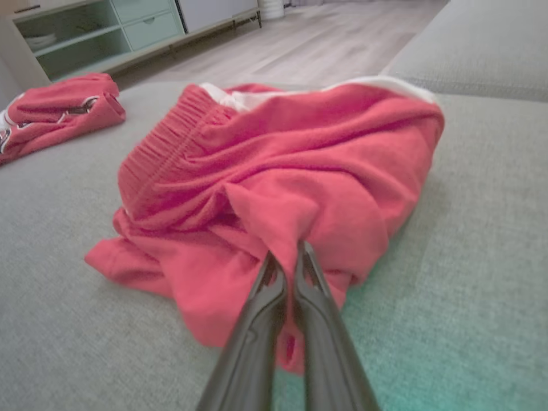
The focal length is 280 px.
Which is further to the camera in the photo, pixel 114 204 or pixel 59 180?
pixel 59 180

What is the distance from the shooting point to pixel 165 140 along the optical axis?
135mm

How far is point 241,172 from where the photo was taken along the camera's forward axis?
5.02 inches

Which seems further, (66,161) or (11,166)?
(11,166)

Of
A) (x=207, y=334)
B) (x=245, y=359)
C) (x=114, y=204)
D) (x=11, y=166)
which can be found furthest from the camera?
(x=11, y=166)

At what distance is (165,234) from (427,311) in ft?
0.406

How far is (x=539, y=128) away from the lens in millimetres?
192

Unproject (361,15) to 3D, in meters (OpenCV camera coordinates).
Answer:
(0.770, -1.676, 2.554)

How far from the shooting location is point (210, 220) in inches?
5.31

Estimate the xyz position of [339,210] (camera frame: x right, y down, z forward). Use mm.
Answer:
(25, 2, 106)

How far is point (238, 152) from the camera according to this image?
135 mm

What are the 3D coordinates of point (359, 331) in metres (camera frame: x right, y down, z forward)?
(0.034, 0.051, 0.107)

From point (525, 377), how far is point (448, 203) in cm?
8.7

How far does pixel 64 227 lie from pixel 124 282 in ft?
0.314

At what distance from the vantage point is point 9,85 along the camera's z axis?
168.9cm

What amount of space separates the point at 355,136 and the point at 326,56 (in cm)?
187.2

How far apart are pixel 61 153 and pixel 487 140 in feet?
1.278

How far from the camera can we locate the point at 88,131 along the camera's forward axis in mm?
334

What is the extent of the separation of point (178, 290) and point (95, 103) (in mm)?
301

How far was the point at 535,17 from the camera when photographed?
1.528ft

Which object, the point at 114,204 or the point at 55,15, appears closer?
the point at 114,204

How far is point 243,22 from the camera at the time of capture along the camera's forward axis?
2979 mm

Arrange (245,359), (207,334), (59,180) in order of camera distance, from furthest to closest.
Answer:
(59,180) → (207,334) → (245,359)
